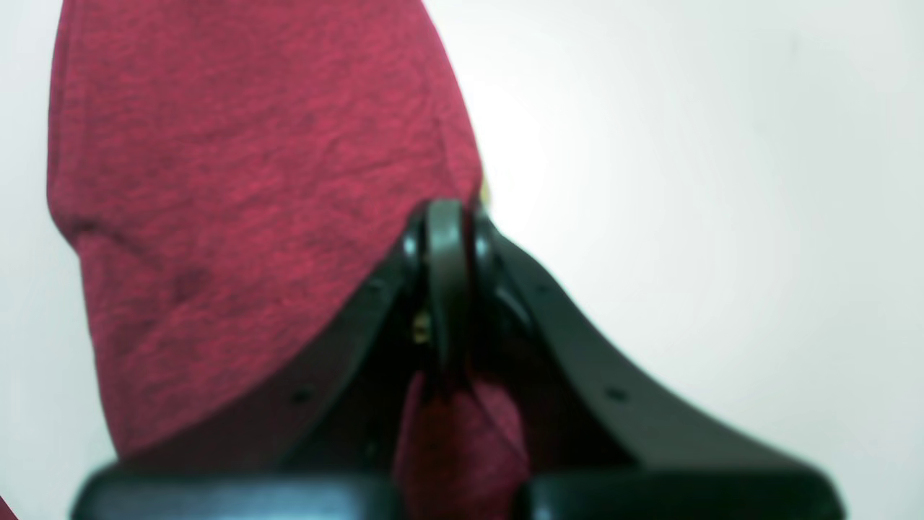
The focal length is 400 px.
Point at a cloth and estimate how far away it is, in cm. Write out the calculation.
Position in the image: (258, 121)
Endpoints: (64, 236), (470, 126)
Size in the image = √((470 - 64)² + (236 - 126)²) = 421 px
Physical size ≈ 13.1 cm
Distance from the camera = focal length · physical size / size in the image = 400 · 13.1 / 421 = 12.4 cm
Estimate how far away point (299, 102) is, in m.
0.131
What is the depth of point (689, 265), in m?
0.110
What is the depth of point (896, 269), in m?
0.106
